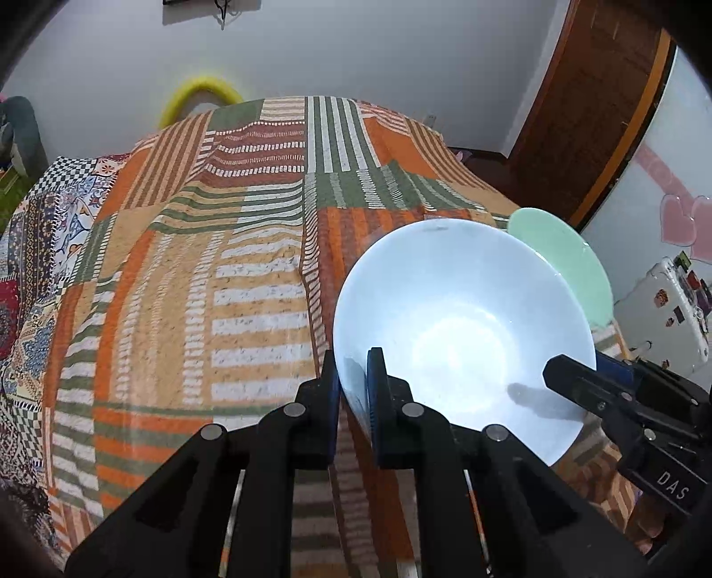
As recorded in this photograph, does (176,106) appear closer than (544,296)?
No

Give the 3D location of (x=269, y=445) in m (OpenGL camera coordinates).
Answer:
(-0.023, -0.041, -0.060)

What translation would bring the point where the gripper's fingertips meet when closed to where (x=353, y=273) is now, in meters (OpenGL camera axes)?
(-0.001, 0.042, -0.005)

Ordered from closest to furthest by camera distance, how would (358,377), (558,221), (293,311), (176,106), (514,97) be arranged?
(358,377) < (293,311) < (558,221) < (176,106) < (514,97)

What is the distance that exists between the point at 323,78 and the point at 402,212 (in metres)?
1.208

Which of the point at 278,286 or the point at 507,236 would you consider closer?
the point at 507,236

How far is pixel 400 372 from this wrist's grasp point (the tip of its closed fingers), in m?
0.031

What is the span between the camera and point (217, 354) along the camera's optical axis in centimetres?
17.5

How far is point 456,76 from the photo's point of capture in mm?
1194

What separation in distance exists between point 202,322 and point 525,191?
221.7 cm

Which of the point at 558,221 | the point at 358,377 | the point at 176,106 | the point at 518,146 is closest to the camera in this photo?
the point at 358,377

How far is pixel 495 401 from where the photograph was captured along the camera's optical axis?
139 mm

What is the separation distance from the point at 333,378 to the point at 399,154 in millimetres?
402

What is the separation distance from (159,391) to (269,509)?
169 mm

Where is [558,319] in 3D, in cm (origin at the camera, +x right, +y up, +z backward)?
(12.4, -2.0, -13.5)

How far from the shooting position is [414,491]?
0.118 meters

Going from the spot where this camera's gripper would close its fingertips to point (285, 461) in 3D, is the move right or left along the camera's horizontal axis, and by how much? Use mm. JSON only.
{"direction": "left", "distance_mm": 17}

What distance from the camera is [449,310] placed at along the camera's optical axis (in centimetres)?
16.9

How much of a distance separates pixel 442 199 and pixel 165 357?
0.331 meters

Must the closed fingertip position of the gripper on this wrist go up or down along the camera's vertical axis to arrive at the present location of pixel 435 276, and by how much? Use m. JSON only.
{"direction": "up", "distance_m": 0.041}

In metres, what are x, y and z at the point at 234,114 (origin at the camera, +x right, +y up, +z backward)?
(-0.243, 0.342, -0.424)

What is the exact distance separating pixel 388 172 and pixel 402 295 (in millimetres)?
233

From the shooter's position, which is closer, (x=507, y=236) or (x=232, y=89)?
(x=507, y=236)

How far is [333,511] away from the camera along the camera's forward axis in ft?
0.405

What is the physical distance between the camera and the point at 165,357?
0.165m

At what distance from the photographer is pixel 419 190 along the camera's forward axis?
12.53 inches

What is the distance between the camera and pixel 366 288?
13.9cm
